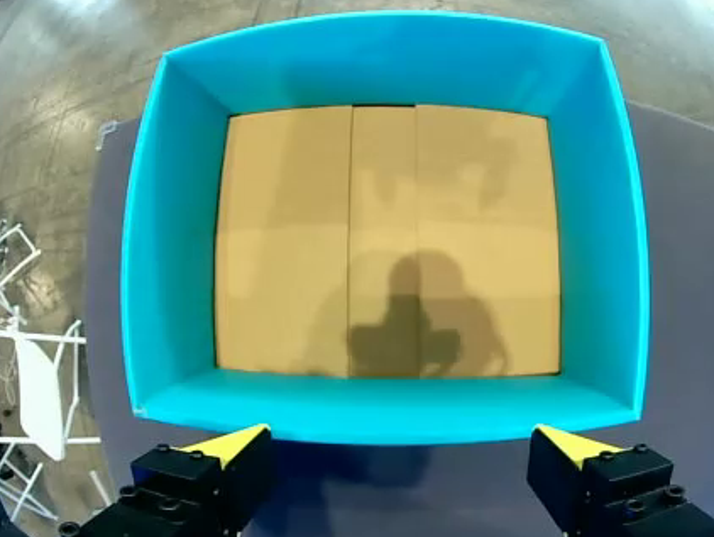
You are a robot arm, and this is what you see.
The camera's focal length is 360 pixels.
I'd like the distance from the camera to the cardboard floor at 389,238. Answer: 33.9 centimeters.
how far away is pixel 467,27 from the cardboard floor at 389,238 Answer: 20.3 centimeters.
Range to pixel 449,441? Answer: 18.9 centimeters.
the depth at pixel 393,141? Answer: 34.7 centimeters.
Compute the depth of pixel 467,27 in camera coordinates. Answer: 22.0 centimeters.
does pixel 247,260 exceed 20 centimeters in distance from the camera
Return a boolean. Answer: True
